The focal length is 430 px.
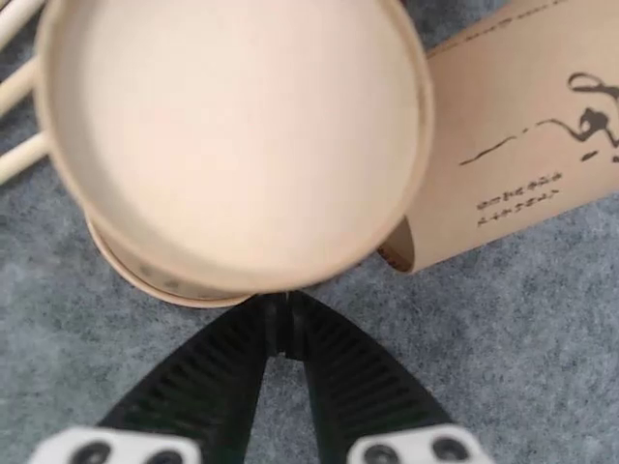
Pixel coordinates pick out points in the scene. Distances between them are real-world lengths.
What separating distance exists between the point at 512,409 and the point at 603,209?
3.69 inches

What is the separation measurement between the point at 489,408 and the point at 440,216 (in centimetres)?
10.0

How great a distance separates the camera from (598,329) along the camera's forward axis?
0.186m

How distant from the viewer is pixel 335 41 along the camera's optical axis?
0.069 meters

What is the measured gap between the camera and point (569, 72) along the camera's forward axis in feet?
0.340

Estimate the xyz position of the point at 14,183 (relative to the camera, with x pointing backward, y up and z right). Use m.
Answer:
(-0.125, 0.014, -0.087)

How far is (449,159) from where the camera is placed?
0.104m

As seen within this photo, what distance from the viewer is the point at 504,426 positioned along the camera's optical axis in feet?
0.555

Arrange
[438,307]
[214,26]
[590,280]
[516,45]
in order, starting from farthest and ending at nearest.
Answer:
[590,280]
[438,307]
[516,45]
[214,26]

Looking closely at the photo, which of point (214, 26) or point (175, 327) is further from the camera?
point (175, 327)

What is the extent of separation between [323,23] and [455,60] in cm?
5.3

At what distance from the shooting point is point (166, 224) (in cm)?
6.2

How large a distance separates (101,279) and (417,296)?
0.106m

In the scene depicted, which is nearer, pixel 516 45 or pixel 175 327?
pixel 516 45

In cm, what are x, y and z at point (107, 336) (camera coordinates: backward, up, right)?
(-12.9, -3.1, -6.2)

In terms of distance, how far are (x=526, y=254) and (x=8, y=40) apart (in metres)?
0.191

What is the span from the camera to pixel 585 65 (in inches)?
4.07

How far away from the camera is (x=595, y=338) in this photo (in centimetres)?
18.5

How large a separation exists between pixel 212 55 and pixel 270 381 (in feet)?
0.356

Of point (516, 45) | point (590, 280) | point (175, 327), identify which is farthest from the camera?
point (590, 280)

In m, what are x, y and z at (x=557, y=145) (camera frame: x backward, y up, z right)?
(-0.106, 0.021, 0.058)

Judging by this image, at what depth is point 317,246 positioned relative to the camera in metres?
0.068

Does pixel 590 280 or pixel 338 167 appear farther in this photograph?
pixel 590 280
